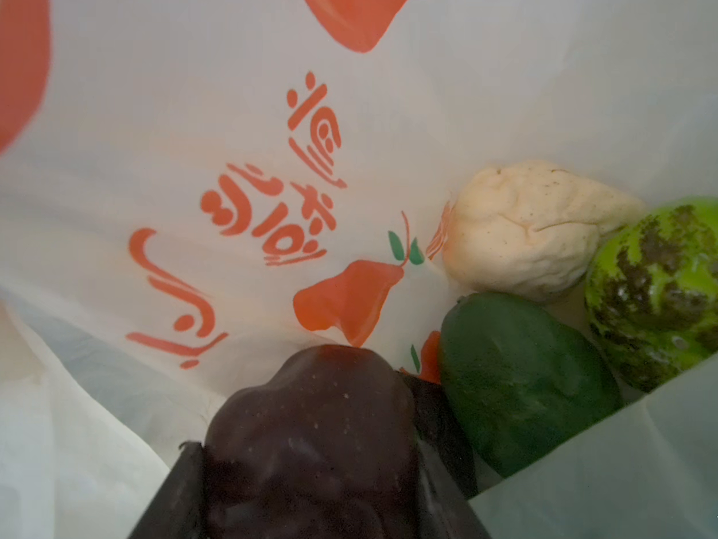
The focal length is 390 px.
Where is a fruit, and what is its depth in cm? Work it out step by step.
Position in the image: (528, 381)
Edge pixels: (452, 408), (576, 331)
Span in the image = √((576 - 452)² + (408 - 331)²) = 146 px
Actual span ≈ 5.8 cm
Depth = focal length × actual span / span in the image = 390 × 5.8 / 146 = 15.5 cm
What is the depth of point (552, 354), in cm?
15.0
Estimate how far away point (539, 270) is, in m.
0.164
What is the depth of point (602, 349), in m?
0.155
